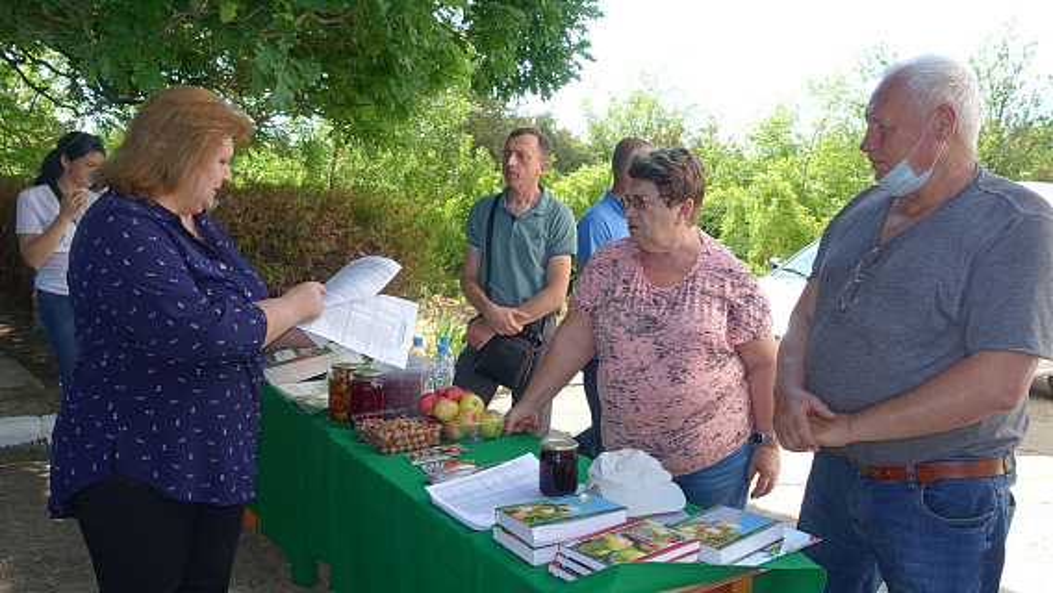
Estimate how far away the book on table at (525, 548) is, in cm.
185.7
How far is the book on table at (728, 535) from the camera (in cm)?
188.3
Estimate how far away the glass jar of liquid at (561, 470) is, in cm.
217.8
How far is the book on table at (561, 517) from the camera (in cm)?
193.4
